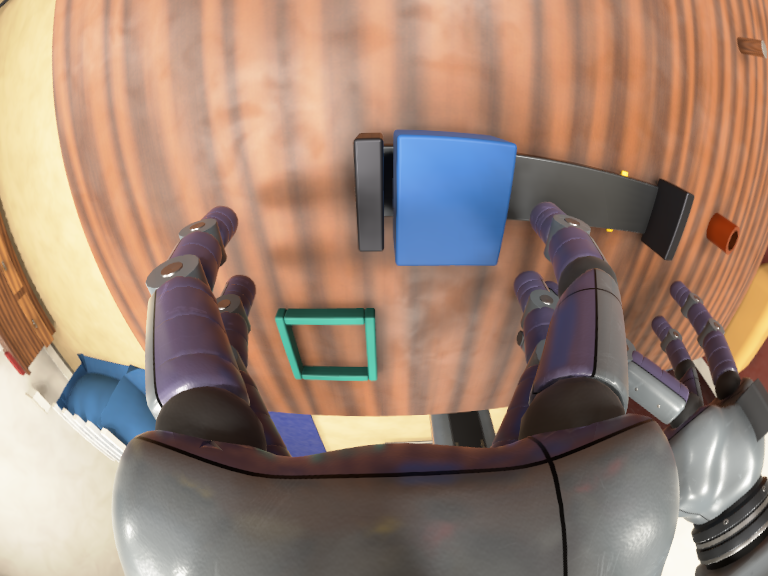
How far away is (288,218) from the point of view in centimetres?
18.2

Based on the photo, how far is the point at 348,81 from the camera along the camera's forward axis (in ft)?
0.44

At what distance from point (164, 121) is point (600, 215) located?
318mm

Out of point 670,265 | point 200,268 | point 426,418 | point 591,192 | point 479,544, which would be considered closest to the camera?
point 479,544

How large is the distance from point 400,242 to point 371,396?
0.21 metres

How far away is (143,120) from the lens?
0.426 feet

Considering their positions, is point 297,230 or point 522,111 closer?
point 522,111

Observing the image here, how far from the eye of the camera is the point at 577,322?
57 mm

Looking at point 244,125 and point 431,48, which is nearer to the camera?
point 431,48

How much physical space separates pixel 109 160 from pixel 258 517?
0.27m

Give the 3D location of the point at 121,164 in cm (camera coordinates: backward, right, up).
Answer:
(-14.5, -20.4, 9.6)

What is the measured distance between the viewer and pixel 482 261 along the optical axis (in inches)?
5.69

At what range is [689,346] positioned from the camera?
29.7 cm

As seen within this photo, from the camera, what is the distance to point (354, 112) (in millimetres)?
145

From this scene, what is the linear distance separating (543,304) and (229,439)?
14.4 cm

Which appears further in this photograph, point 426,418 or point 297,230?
point 426,418

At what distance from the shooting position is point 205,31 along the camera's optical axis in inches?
4.07

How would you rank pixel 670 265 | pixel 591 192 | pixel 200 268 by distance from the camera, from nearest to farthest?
pixel 200 268 → pixel 591 192 → pixel 670 265

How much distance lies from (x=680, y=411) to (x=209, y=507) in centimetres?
19.2

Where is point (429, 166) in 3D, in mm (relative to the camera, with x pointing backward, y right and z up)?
(-117, 20, 52)

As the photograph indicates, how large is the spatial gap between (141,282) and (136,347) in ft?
6.46

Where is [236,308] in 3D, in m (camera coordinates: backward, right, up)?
(-0.133, -0.074, -0.010)

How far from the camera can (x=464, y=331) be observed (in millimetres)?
244
